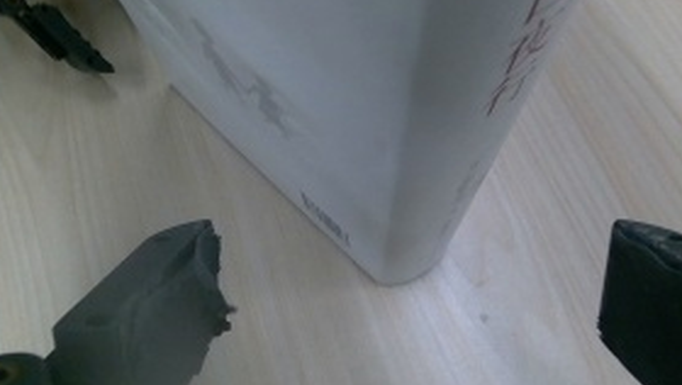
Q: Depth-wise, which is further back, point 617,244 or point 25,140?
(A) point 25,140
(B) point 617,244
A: (A) point 25,140
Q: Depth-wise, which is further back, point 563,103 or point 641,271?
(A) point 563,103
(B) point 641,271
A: (A) point 563,103
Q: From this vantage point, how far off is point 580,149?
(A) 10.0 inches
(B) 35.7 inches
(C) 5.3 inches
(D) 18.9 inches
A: (A) 10.0 inches
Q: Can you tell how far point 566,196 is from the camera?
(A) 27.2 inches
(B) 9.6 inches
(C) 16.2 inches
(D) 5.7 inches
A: (B) 9.6 inches
